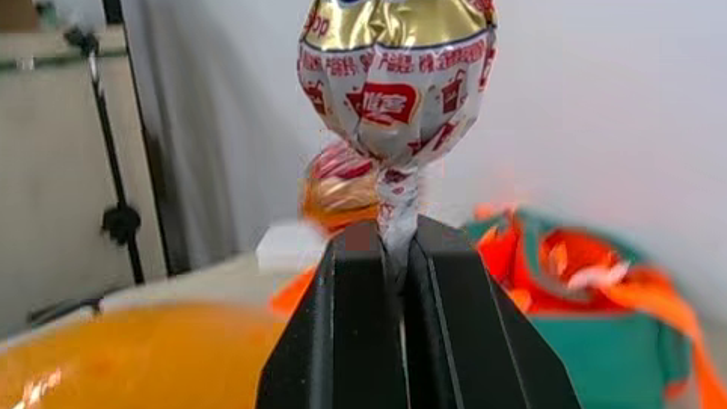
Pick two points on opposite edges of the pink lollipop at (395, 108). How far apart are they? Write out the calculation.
Actual size ≈ 2.6 cm
Opposite edges: (298, 62), (459, 138)
Size in pixels = √((459 − 298)² + (138 − 62)²) = 178 px
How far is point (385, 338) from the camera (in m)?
0.066
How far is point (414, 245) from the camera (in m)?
0.087
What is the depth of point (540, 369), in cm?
6.5
